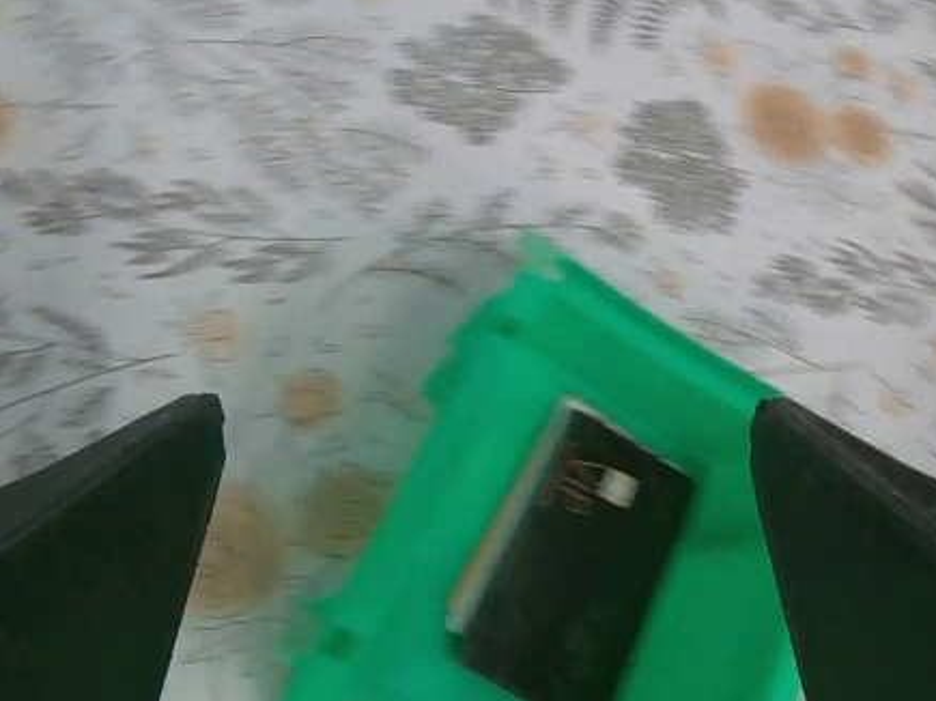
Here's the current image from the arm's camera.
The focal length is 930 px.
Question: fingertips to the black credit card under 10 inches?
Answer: Yes

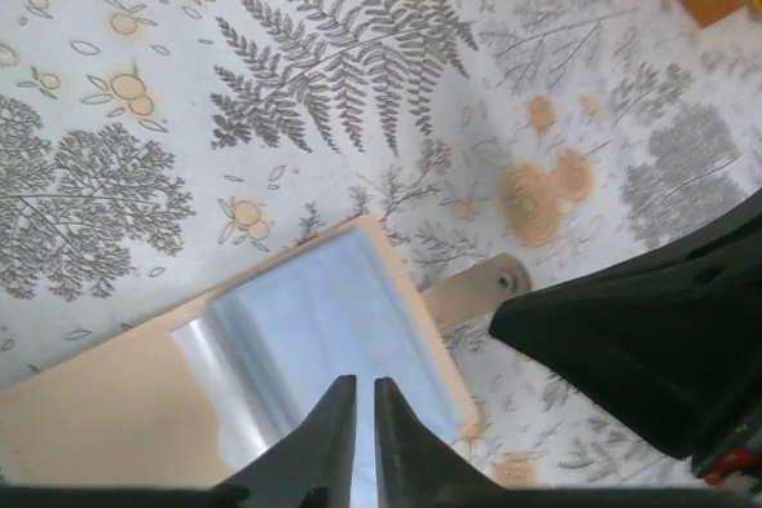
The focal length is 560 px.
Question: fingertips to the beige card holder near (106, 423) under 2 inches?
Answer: No

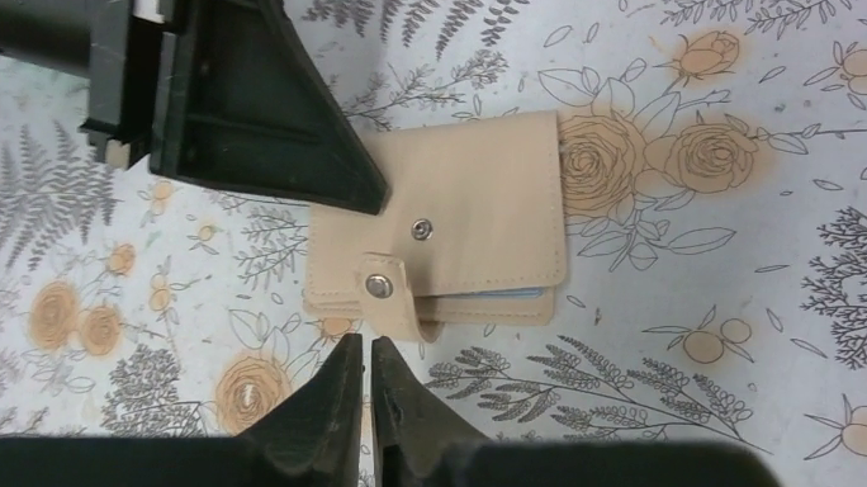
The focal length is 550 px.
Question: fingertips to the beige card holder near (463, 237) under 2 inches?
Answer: No

